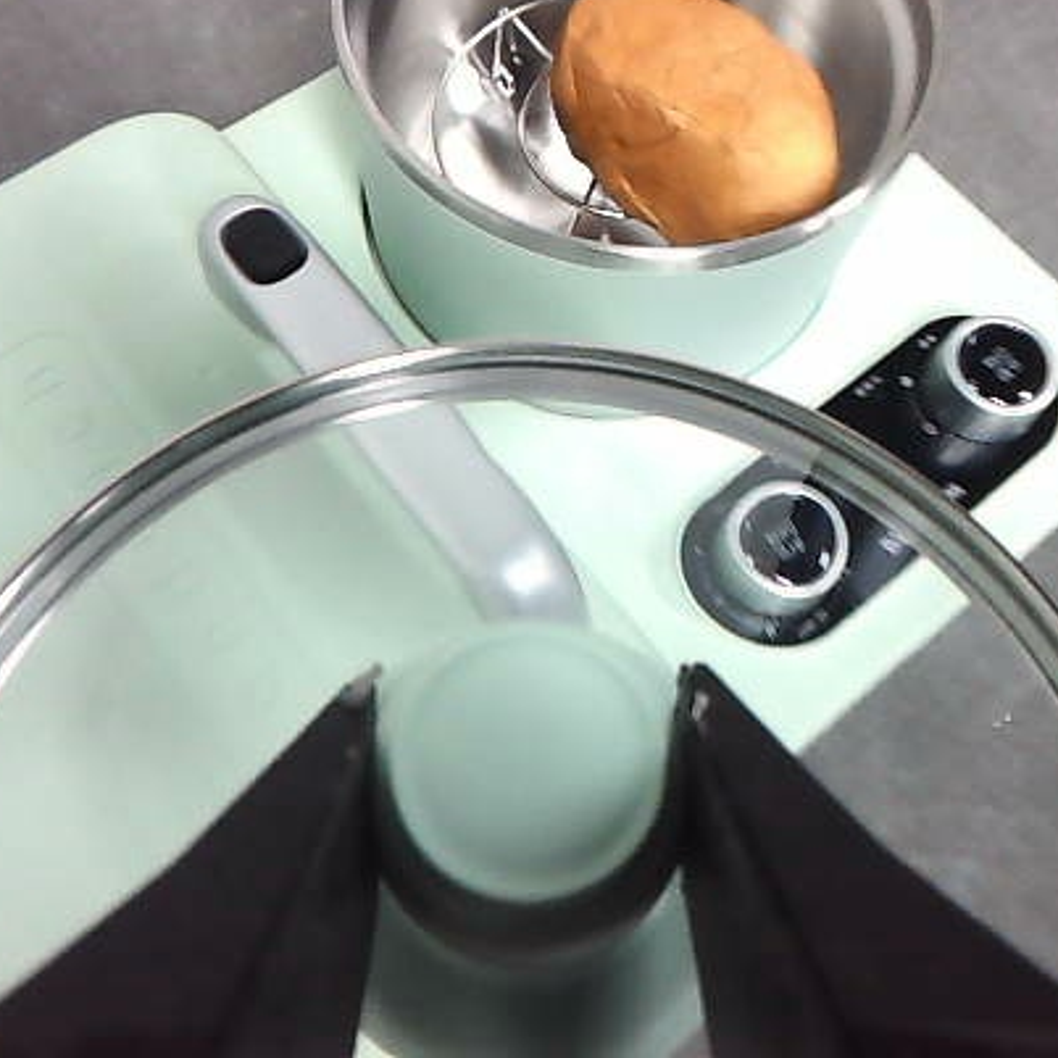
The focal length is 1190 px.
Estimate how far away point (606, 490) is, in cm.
34.2
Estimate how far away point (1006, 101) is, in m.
0.480
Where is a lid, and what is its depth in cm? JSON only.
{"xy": [509, 588], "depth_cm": 26.4}
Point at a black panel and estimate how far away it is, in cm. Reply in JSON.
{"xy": [893, 409], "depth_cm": 35.5}
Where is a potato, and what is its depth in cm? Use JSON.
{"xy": [693, 109], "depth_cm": 30.5}
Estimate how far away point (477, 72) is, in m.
0.362
